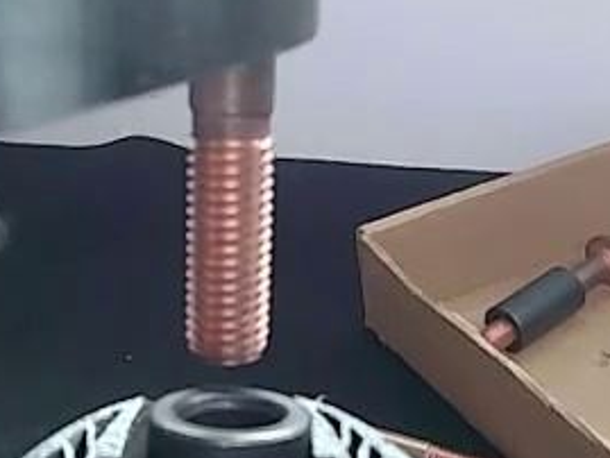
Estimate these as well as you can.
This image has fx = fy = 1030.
Question: Has the point at column 479, row 143 got more than 270 mm of space between it and the camera?
Answer: yes

Question: Has the point at column 354, row 332 got more than 720 mm of space between it and the camera?
Answer: no

Question: Has the point at column 17, row 436 got more than 200 mm of space between it and the camera?
Answer: yes

Question: Has the point at column 402, row 384 got more than 500 mm of space between it and the camera?
Answer: no

Question: Has the point at column 359, row 221 got more than 840 mm of space between it and the camera?
Answer: no

Question: Has the point at column 554, row 456 got more than 600 mm of space between it and the camera?
Answer: no

Question: Distance of the point at column 257, row 196 from the lens, in millimeters? Reply in plain English.
Answer: Looks like 106 mm.

Question: How far would I have to move to get from the point at column 402, row 384 to the point at column 17, row 436 in a straight line, in millimeters? Reply in plain English.
Answer: Roughly 133 mm.

